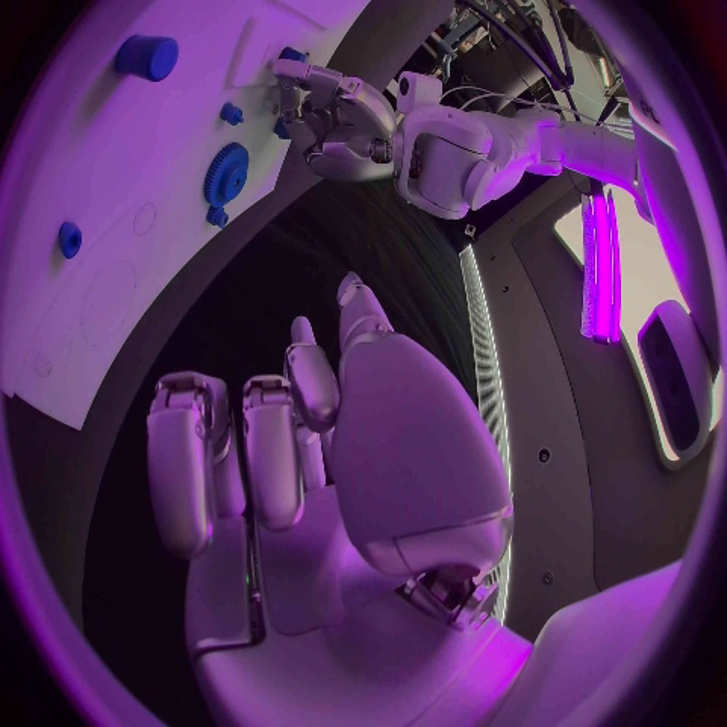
I want to know how far the point at (396, 267) is from the camera. (Unit: cm) Just the number.
127.7
Q: distance between the point at (520, 414) and the point at (209, 174), in cm? Just the number.
174.6
When you look at this picture and think about how far things are from the camera, which would you say is nearer, the point at (503, 450) or the point at (209, 174)?
point at (209, 174)
Which one's nearer, the point at (520, 414) or the point at (497, 359)?
point at (520, 414)
